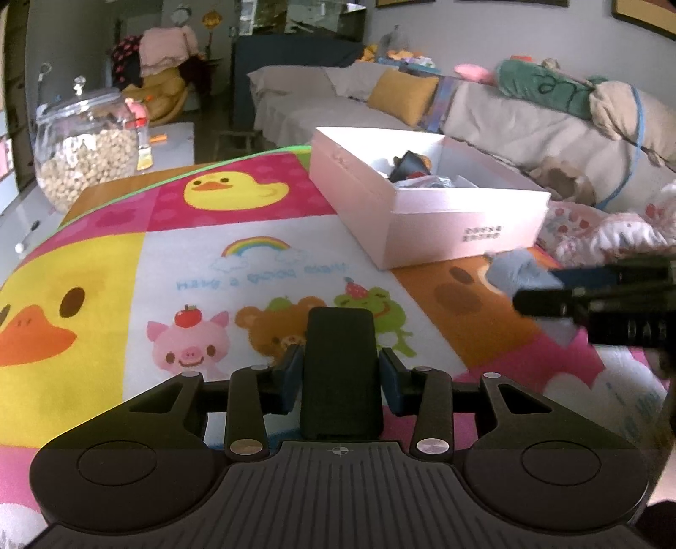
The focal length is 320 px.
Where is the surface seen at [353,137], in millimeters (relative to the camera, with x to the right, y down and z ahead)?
(18, -175, 365)

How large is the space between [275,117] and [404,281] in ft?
5.06

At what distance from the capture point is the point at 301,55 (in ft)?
6.08

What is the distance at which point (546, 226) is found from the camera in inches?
20.13

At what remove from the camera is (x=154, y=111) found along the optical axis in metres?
1.53

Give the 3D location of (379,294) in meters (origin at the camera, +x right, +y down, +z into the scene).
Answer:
(0.029, 0.012, 0.223)

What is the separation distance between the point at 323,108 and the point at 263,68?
2.849 ft

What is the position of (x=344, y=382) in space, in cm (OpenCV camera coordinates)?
(0.2, 4.5, 13.2)

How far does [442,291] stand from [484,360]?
0.07m

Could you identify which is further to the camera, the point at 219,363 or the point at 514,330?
the point at 514,330

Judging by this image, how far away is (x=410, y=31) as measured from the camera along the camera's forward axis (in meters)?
1.54

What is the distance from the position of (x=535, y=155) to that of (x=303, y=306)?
3.425 feet

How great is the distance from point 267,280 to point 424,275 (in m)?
0.12

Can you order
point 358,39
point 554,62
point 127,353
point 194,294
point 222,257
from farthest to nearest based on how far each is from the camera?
1. point 358,39
2. point 554,62
3. point 222,257
4. point 194,294
5. point 127,353

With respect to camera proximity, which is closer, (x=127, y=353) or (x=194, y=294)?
(x=127, y=353)

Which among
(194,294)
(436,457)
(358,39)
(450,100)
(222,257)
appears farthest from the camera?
(358,39)

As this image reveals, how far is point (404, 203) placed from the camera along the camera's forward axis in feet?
0.71

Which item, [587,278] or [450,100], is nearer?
[587,278]

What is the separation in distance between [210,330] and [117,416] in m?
0.12

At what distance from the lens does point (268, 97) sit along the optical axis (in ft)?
5.62

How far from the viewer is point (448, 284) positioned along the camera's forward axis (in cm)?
24.1

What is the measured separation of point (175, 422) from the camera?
0.210 feet

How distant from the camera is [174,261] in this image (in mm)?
224
